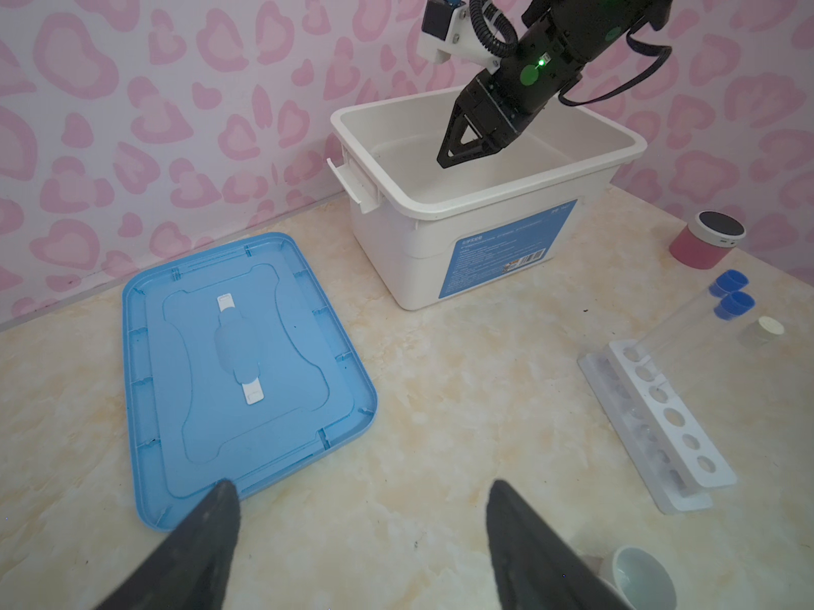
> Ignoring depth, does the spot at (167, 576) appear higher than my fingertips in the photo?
No
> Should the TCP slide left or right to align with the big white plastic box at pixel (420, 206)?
Right
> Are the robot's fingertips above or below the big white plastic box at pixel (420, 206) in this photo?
Below
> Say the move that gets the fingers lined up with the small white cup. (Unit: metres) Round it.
0.22 m to the right and 0.21 m down
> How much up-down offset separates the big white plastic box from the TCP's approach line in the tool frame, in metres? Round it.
0.02 m up
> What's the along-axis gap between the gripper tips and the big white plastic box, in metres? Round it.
0.26 m
